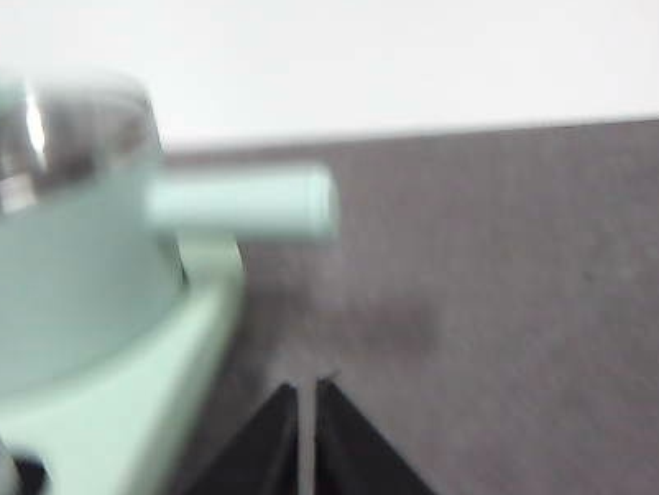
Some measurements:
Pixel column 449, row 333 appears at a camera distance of 0.419 meters.
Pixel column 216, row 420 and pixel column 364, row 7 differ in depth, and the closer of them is pixel column 216, row 420.
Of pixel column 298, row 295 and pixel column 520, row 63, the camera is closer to pixel column 298, row 295.
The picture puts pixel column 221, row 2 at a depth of 0.710 meters.
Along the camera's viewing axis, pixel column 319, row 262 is 0.513 meters out.
